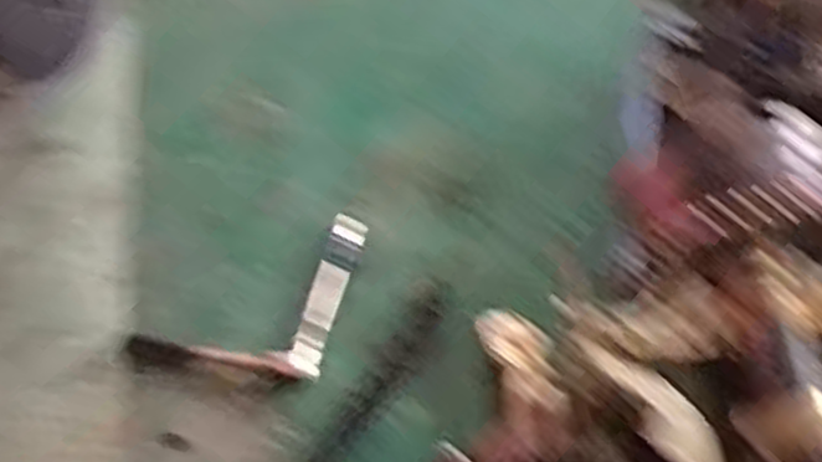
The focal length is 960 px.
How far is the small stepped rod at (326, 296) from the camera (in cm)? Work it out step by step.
Edges: (355, 218), (301, 373)
Physical span ≈ 16.7 cm
Apparent span = √((355 - 301)² + (373 - 218)²) = 164 px
Distance = focal length · physical span / apparent span = 960 · 16.7 / 164 = 97.8 cm
